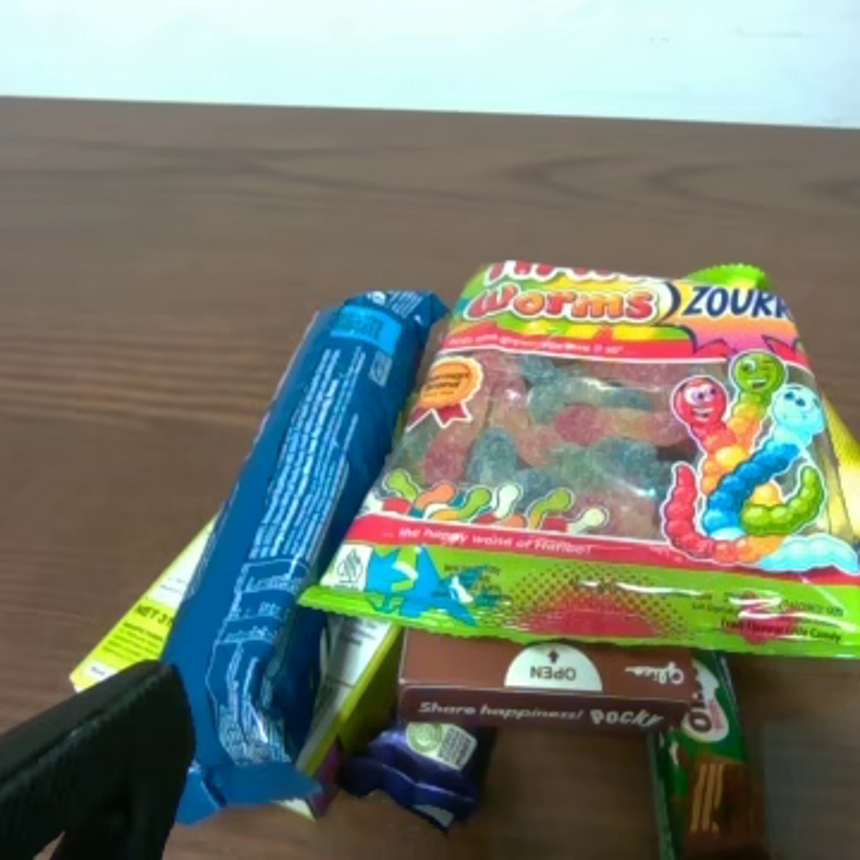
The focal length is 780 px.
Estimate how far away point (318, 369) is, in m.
0.252
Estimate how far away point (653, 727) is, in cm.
20.8
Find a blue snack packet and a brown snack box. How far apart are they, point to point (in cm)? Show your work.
Blue snack packet: pixel (244, 641), depth ≈ 18.3 cm
Brown snack box: pixel (474, 682), depth ≈ 19.1 cm
Gap across the image ≈ 5.5 cm
Depth gap = 19.1 - 18.3 = 0.8 cm
Straight-line distance = sqrt(gap across the image^2 + depth gap^2) = sqrt(5.5^2 + 0.8^2) = 5.6 cm
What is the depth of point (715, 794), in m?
0.198
